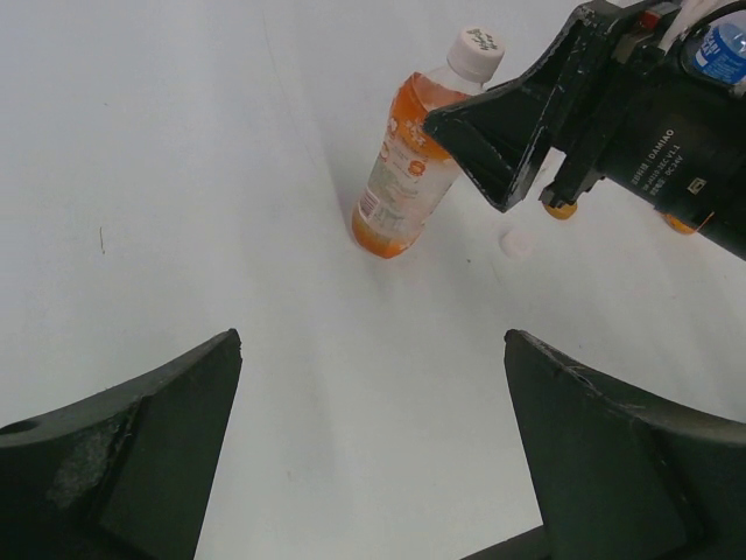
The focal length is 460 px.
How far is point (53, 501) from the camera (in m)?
0.06
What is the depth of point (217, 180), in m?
0.43
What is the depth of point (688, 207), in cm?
20.7
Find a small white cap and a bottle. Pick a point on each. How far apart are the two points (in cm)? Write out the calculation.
Small white cap: pixel (474, 55), depth ≈ 26.2 cm
Bottle: pixel (413, 174), depth ≈ 33.1 cm
Difference across the image ≈ 6.1 cm
Depth difference = 33.1 - 26.2 = 6.9 cm
Total distance = √(difference across the image² + depth difference²) = √(6.1² + 6.9²) = 9.2 cm
